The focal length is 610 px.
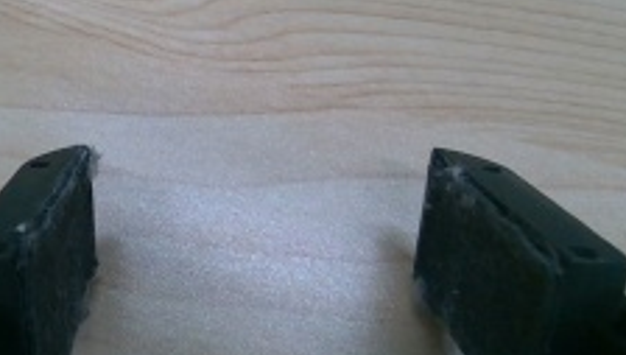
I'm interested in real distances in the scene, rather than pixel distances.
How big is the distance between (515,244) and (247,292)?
47 mm

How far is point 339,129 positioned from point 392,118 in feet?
0.038

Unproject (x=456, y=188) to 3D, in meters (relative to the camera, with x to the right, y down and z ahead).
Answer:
(0.019, 0.002, 0.089)

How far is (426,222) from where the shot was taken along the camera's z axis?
99mm

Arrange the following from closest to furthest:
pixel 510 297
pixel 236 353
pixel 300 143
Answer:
pixel 510 297 → pixel 236 353 → pixel 300 143

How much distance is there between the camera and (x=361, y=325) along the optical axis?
10.6 cm

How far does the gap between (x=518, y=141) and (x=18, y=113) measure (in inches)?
3.97

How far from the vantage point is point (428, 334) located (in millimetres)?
107

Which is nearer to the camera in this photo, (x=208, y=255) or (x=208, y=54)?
(x=208, y=255)

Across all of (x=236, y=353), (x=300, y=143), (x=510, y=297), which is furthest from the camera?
(x=300, y=143)

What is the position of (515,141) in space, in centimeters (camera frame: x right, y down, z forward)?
(4.0, -0.7, 13.0)

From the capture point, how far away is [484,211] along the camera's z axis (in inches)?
3.24

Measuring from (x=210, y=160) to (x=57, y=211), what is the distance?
0.047 m

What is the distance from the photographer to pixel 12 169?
0.109 m

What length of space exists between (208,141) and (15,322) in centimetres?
6.3

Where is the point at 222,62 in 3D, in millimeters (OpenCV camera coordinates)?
(-20, -25, 129)

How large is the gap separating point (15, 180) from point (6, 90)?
0.163 feet

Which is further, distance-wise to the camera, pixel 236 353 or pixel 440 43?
pixel 440 43

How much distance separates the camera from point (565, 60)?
14.3cm

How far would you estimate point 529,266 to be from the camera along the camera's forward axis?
0.243 feet

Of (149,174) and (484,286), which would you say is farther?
(149,174)

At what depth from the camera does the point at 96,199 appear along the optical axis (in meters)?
0.109

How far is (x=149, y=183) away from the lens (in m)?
0.112
